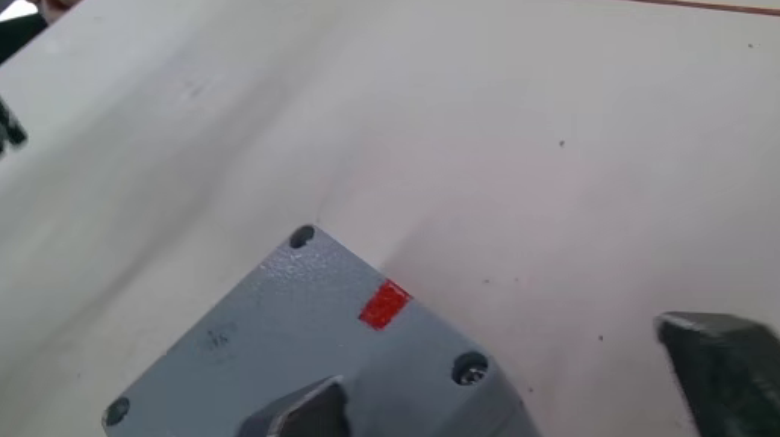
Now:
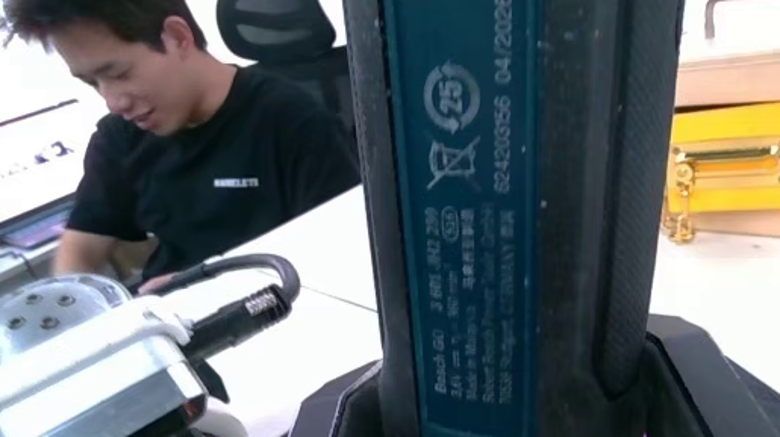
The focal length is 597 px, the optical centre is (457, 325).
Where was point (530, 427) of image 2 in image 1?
moved
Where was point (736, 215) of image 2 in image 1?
out of view
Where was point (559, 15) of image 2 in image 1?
moved
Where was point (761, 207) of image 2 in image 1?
out of view
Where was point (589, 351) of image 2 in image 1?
moved
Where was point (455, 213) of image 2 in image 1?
moved
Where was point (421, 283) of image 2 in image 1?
moved
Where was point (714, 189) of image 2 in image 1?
out of view
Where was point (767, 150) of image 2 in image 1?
out of view
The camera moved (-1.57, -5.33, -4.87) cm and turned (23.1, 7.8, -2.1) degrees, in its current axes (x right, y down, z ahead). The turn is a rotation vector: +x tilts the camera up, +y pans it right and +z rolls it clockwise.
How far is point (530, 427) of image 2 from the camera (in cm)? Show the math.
Same point in image 1: it moved, so can't triangulate
Depth: about 7.0 cm
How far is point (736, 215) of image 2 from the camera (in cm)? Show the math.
Same point in image 1: out of view, so can't triangulate
Depth: about 41.4 cm
